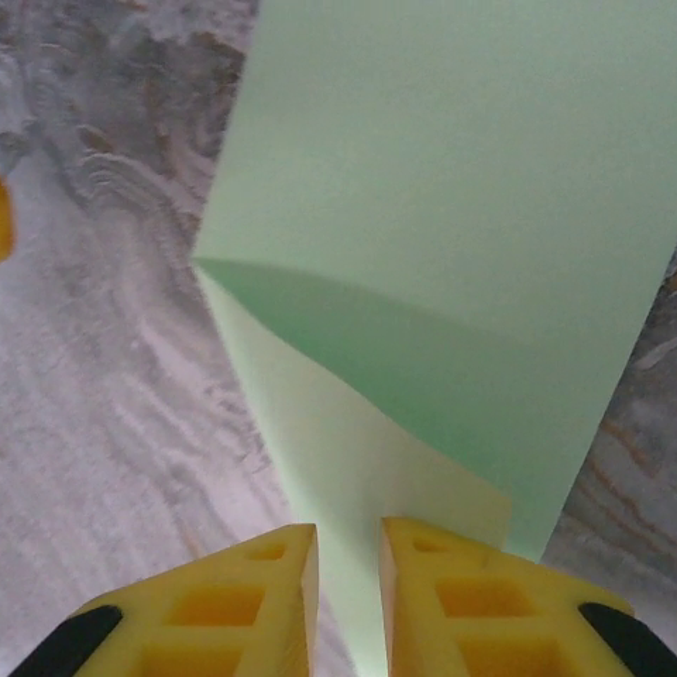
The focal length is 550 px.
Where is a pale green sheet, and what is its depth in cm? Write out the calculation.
Position in the image: (453, 193)
Edge pixels: (229, 133), (645, 315)
Size in the image = √((645 - 229)² + (315 - 133)²) = 454 px
Actual size ≈ 9.8 cm
Distance from the camera = focal length × actual size / size in the image = 550 × 9.8 / 454 = 11.9 cm
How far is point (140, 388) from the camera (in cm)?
15.1
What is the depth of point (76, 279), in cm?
15.8
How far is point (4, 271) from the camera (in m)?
0.172
